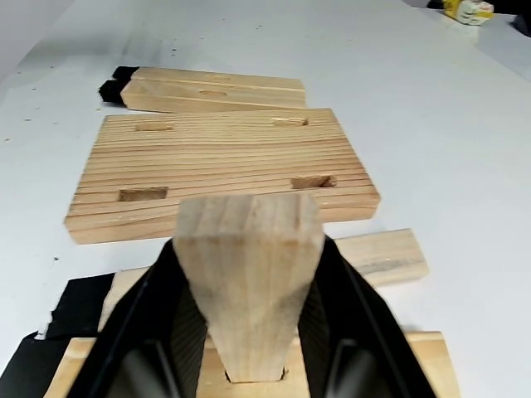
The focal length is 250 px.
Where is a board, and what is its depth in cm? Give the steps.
Location: (150, 162)
Edge pixels: (79, 181), (357, 156)
Span in the image = sqrt((357 - 79)^2 + (181 - 156)^2) = 279 px
Real span: about 21.8 cm
Distance from the camera = focal length * real span / span in the image = 250 * 21.8 / 279 = 19.5 cm
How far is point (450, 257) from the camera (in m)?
0.181
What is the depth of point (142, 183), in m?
0.189
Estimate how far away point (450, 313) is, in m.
0.157
